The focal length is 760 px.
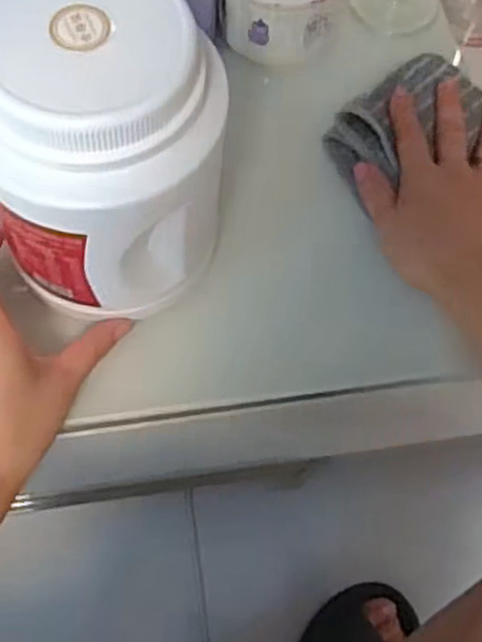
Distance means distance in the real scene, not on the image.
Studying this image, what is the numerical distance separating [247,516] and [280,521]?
38 millimetres

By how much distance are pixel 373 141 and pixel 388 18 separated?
0.470 feet

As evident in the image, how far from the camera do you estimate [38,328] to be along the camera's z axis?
478 mm

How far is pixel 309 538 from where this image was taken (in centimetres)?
87.9

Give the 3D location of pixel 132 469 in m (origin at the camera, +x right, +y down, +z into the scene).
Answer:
(-0.105, 0.140, 0.738)

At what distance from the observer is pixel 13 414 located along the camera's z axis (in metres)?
0.40

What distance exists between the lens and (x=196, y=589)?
2.746 feet

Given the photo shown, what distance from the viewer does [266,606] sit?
851 mm

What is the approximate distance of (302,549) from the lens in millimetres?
876

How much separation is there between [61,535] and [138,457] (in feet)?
0.54

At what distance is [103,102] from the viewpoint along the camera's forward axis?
306mm

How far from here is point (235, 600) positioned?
2.759 ft

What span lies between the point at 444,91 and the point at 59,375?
322 millimetres

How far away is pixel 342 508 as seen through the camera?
2.901 feet

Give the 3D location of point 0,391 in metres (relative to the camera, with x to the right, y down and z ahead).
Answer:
(-0.126, 0.036, 0.396)

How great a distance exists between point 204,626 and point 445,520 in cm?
28.3

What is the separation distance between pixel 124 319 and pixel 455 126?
25.4 centimetres

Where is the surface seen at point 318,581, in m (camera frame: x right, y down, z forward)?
(0.084, 0.284, 0.869)
